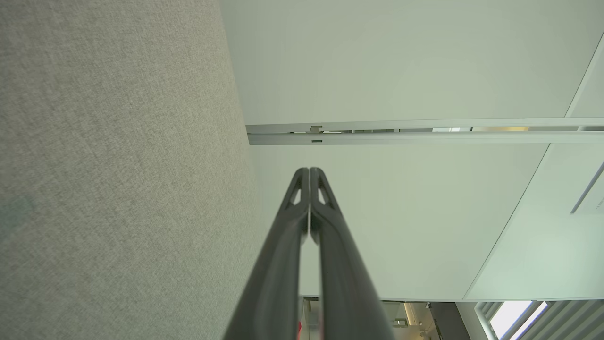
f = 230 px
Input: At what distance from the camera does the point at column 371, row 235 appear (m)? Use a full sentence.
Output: The point at column 371, row 235 has a depth from the camera of 0.982 m.
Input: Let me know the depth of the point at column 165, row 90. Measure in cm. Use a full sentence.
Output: Seen from the camera, the point at column 165, row 90 lies at a depth of 21.1 cm.
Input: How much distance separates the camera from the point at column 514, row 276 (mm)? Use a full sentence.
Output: Measured from the camera, the point at column 514, row 276 is 1065 mm away.
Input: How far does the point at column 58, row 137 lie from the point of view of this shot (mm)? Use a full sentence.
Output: From where the picture was taken, the point at column 58, row 137 is about 124 mm away.
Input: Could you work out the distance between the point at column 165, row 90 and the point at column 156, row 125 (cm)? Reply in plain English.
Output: Straight-line distance, the point at column 165, row 90 to the point at column 156, row 125: 3.7 cm.
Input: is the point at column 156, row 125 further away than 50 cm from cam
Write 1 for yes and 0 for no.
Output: 0
